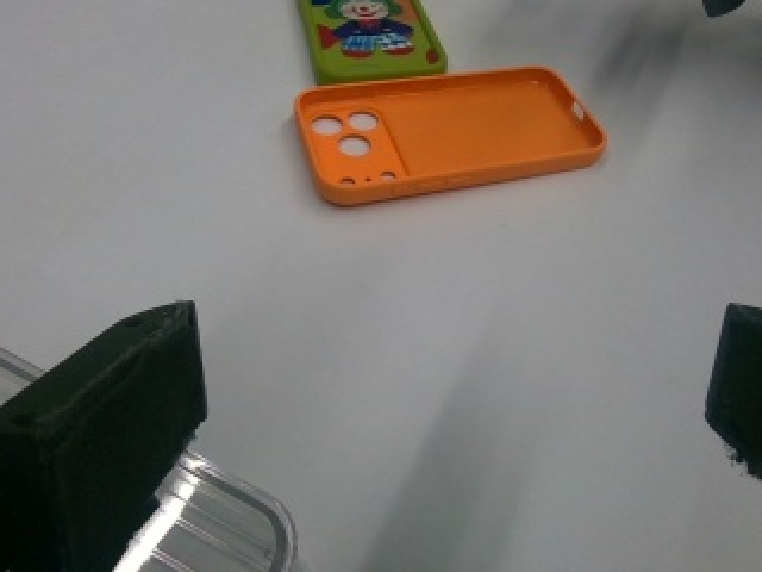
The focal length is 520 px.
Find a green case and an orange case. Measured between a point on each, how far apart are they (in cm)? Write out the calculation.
Green case: pixel (372, 39), depth ≈ 30.1 cm
Orange case: pixel (417, 137), depth ≈ 26.8 cm
Offset in the image plane ≈ 7.2 cm
Depth offset = 30.1 - 26.8 = 3.3 cm
Distance = sqrt(offset in the image plane^2 + depth offset^2) = sqrt(7.2^2 + 3.3^2) = 7.9 cm
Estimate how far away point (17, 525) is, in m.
0.05
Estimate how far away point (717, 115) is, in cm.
30.7
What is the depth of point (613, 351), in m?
0.21
